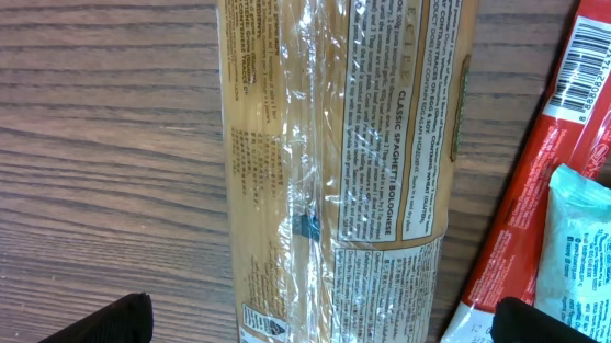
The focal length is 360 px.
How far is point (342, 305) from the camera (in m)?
0.124
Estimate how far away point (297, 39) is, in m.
0.098
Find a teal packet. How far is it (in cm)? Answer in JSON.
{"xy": [607, 289], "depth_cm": 12.3}
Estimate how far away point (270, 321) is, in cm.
13.7
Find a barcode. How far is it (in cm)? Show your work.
Pixel: (595, 42)
Edge pixels: (562, 62), (606, 78)
Size in the image = √((606 - 562)² + (78 - 62)²) = 47 px
Actual size ≈ 1.5 cm
Distance from the camera = focal length · actual size / size in the image = 360 · 1.5 / 47 = 11.5 cm
